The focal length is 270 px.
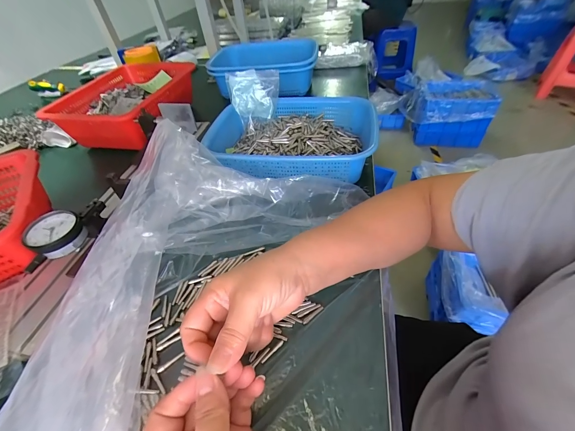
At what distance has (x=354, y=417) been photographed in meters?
0.237

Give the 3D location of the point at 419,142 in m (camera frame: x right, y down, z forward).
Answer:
(0.858, -0.470, 1.753)

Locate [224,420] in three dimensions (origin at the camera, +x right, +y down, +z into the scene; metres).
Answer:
(-0.042, 0.136, 0.179)

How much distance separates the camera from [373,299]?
0.307 meters

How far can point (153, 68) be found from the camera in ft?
2.414

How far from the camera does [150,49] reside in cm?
84.1

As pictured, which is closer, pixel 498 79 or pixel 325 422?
pixel 325 422

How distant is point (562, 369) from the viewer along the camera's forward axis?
0.183 metres

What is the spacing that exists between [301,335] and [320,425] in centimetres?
7.8

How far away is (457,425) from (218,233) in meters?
0.365

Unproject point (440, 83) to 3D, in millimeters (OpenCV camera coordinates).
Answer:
(965, -837, 1711)

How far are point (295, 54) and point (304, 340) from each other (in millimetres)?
835

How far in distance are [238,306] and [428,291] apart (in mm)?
1025

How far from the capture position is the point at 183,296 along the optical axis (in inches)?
13.11

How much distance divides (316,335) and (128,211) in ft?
0.721

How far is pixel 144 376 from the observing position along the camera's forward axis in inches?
10.82

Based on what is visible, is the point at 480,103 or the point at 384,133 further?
the point at 384,133

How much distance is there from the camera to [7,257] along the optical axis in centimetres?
33.2

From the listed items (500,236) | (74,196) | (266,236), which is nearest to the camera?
(500,236)

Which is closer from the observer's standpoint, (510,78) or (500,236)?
(500,236)

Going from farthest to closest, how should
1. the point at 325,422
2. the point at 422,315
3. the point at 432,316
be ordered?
the point at 422,315
the point at 432,316
the point at 325,422

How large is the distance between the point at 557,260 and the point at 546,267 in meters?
0.014

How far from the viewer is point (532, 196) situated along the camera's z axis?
236 millimetres
